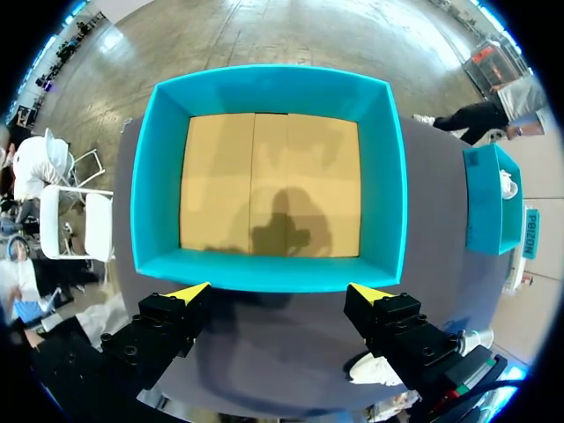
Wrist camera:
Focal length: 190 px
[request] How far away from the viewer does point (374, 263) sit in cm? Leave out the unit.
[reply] 27.3
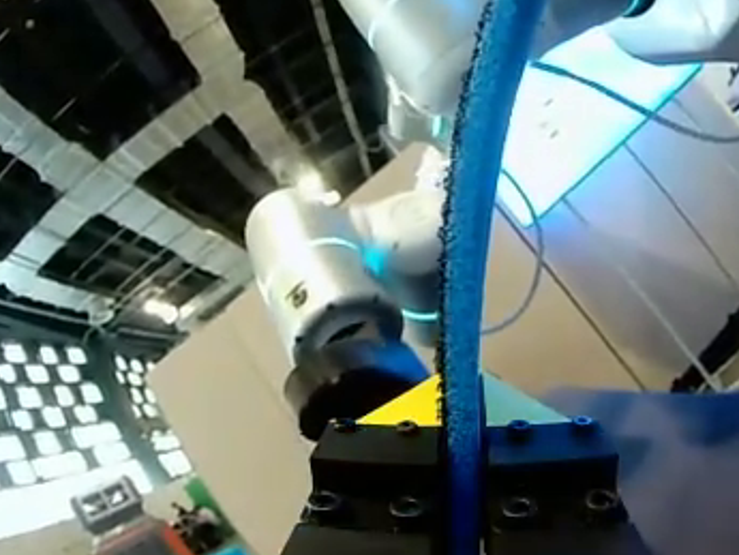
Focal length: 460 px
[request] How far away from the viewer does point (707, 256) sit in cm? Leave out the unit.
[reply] 191.0
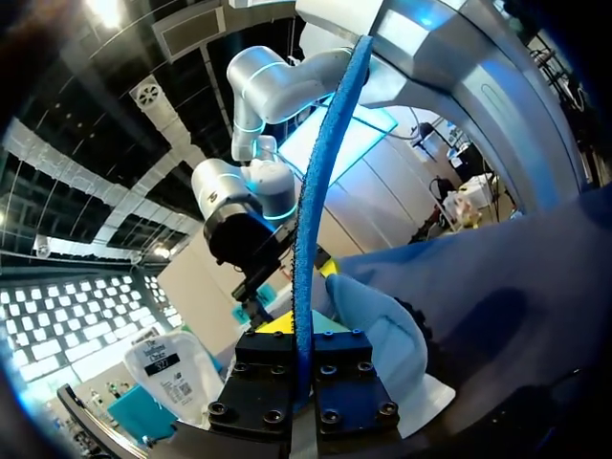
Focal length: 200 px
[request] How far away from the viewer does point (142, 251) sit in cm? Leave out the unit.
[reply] 559.1
